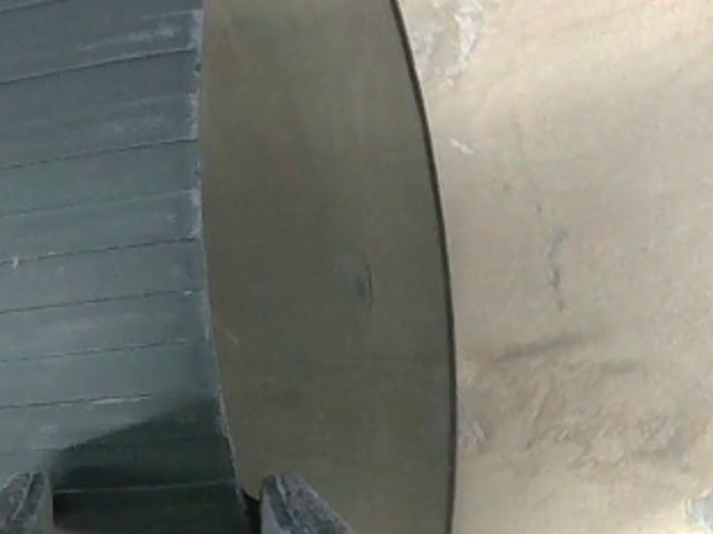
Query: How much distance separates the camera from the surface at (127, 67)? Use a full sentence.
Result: The range from the camera to the surface at (127, 67) is 144 mm.
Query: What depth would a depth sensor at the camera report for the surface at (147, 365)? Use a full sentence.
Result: The surface at (147, 365) lies at roughly 137 mm from the camera.
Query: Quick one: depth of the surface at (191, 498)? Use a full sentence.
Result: Along the camera's viewing axis, the surface at (191, 498) is 139 mm out.
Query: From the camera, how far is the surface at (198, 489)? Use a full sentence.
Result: Looking through the camera, the surface at (198, 489) is about 139 mm away.
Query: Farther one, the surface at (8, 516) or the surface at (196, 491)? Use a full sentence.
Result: Comparing the surface at (196, 491) and the surface at (8, 516), the more distant object is the surface at (196, 491).
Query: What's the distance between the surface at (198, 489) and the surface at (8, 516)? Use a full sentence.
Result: Measured point to point, the surface at (198, 489) and the surface at (8, 516) are 31 mm apart.
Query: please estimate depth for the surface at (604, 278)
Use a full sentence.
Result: From the viewpoint of this photo, the surface at (604, 278) is 293 mm away.
